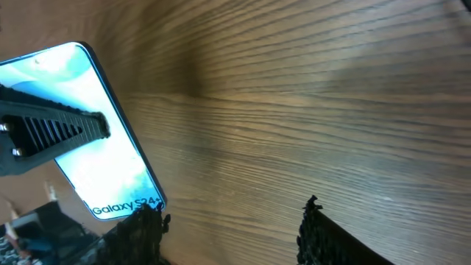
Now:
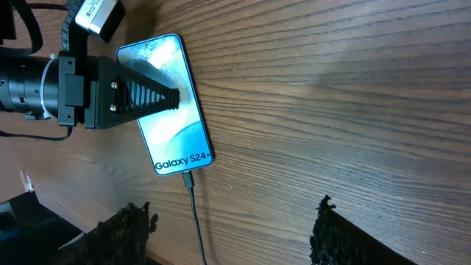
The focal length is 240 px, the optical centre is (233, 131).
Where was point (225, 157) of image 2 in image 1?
[225, 164]
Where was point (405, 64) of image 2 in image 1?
[381, 71]
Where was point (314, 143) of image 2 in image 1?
[304, 148]
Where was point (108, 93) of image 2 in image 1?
moved
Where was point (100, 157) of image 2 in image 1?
hidden
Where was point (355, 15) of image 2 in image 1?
[331, 28]
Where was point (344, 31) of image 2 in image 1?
[323, 43]
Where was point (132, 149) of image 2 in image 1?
hidden
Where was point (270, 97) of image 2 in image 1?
[261, 106]
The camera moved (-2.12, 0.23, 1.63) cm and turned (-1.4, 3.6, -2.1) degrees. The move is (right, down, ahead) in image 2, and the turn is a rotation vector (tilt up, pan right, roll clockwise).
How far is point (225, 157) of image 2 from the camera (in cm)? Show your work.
In image 1: (225, 164)
Lens distortion: small
Without the rotation = (225, 164) rotated by (1.4, -3.6, 2.1) degrees = (209, 158)
Parallax in x = 209 - 225 = -16 px
Pixels from centre = 209 - 233 = -24 px
Depth = (focal length * move right - pixels from centre * move ahead) / parallax = (240 * (-2.12) - (-24) * 1.63) / (-16) = (-508.8 - (-39.12)) / (-16) = -469.68 / (-16) = 29.4 cm
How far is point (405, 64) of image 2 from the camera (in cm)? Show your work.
In image 1: (381, 71)
Lens distortion: small
Without the rotation = (381, 71) rotated by (1.4, -3.6, 2.1) degrees = (364, 72)
Parallax in x = 364 - 405 = -41 px
Pixels from centre = 364 - 233 = 131 px
Depth = (focal length * move right - pixels from centre * move ahead) / parallax = (240 * (-2.12) - 131 * 1.63) / (-41) = (-508.8 - 213.53) / (-41) = -722.33 / (-41) = 17.6 cm
